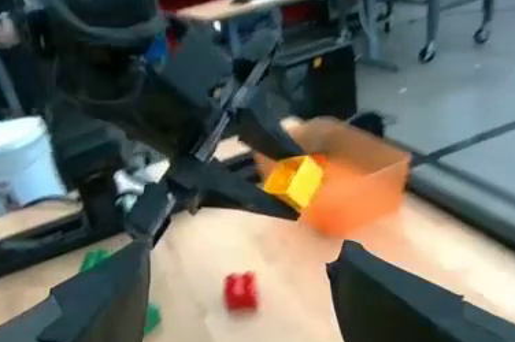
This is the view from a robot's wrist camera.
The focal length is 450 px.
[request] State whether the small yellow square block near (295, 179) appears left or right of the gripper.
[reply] The answer is right.
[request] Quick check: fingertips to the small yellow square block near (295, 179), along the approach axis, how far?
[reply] The small yellow square block near (295, 179) is 18.4 cm ahead.
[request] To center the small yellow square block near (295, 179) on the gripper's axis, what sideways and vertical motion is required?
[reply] In the end effector's frame, pointing the fingers straight at the small yellow square block near (295, 179) calls for a shift of 5.3 cm to the right and 4.8 cm down.
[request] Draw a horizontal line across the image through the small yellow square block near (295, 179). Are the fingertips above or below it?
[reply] In the image, the fingertips are below the small yellow square block near (295, 179).
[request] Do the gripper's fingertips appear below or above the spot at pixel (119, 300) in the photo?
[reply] The gripper's fingertips appear above the spot at pixel (119, 300) in the photo.
